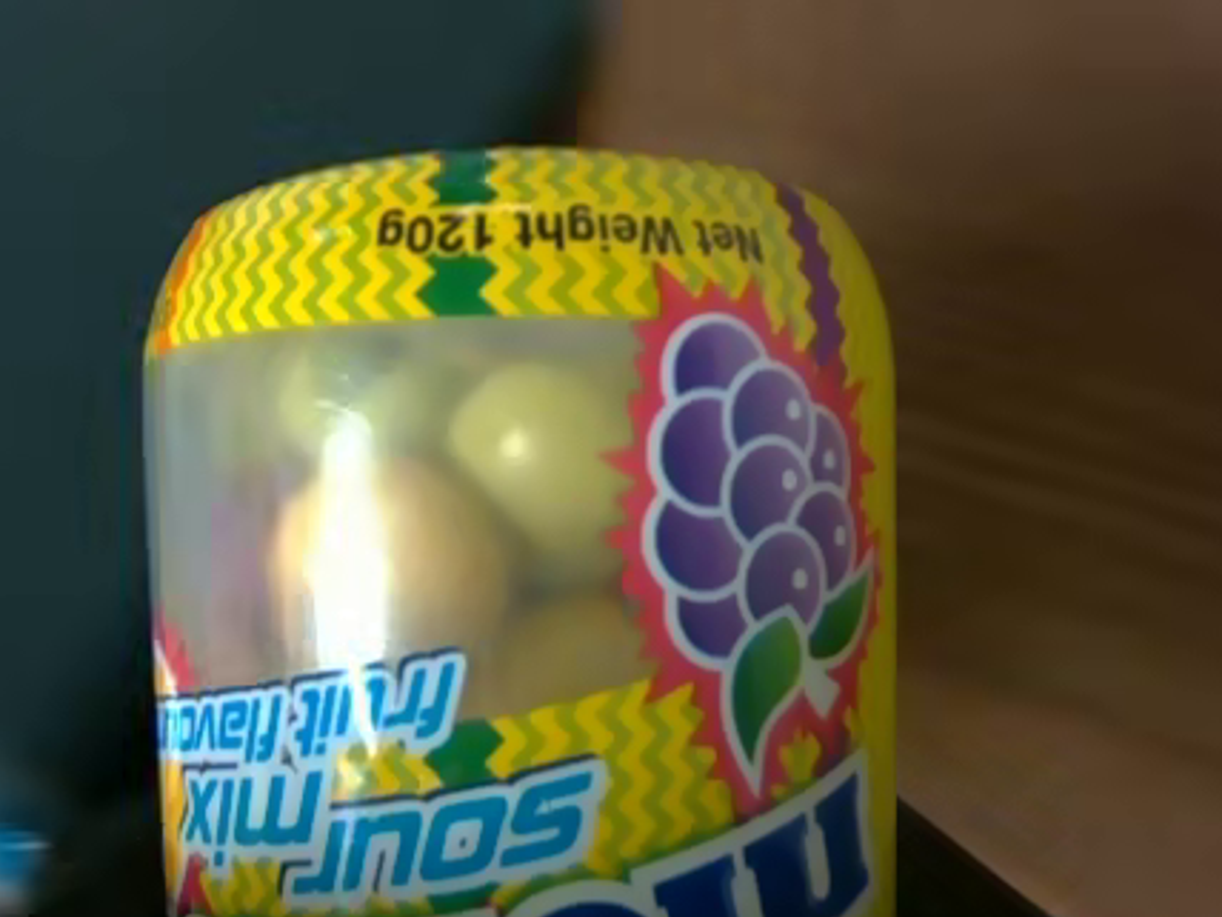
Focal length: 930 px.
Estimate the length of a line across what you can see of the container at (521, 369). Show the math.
Real size ≈ 5.4 cm
Opposite edges: (154, 592), (893, 586)
Apparent size = √((893 - 154)² + (592 - 586)²) = 739 px
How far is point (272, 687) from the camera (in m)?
0.060
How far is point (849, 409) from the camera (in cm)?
6.6
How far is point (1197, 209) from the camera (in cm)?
15.2
